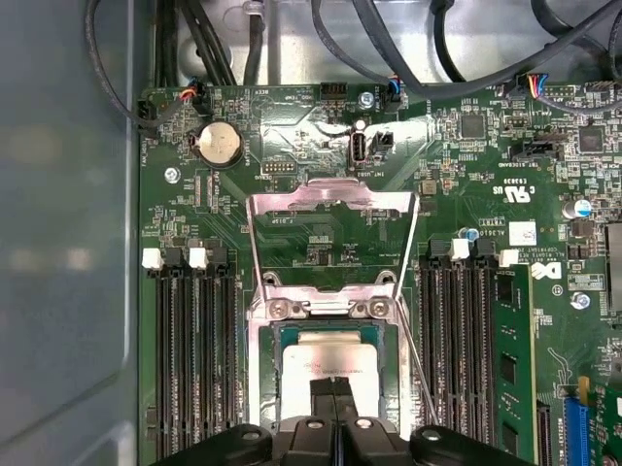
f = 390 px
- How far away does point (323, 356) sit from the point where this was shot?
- About 17.4 cm.
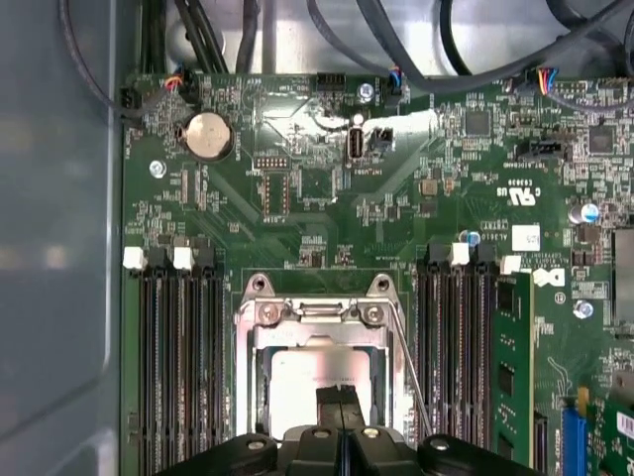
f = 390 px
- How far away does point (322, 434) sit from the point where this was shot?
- About 10.7 cm.
